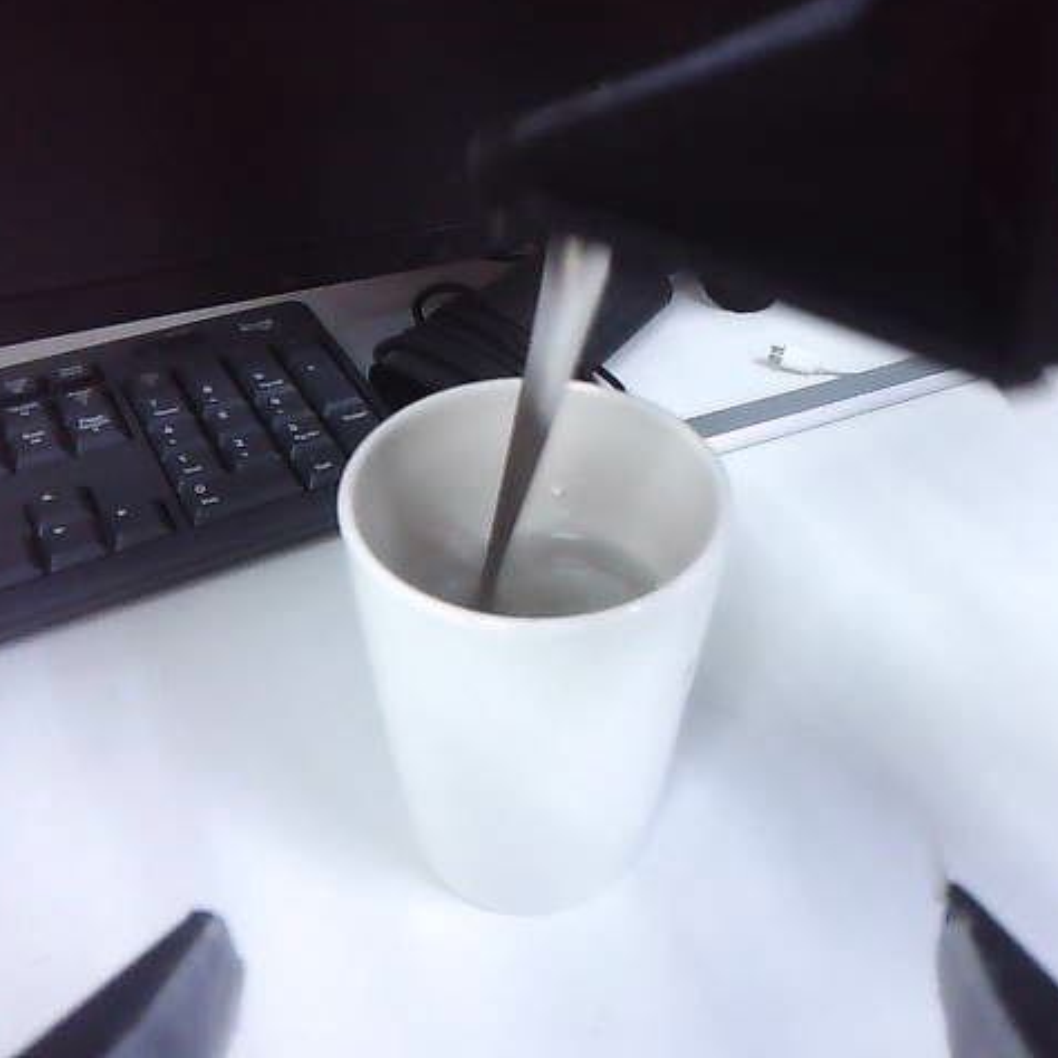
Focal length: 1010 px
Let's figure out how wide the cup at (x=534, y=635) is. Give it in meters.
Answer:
I'd put it at 0.073 meters.
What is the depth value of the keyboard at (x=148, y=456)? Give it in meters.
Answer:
It's about 0.344 meters away.
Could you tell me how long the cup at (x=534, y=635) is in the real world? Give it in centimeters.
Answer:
around 13.4 centimeters
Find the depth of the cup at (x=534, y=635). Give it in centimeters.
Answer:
Somewhere near 18.3 centimeters.
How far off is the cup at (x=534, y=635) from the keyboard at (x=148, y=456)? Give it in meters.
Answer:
0.226 meters
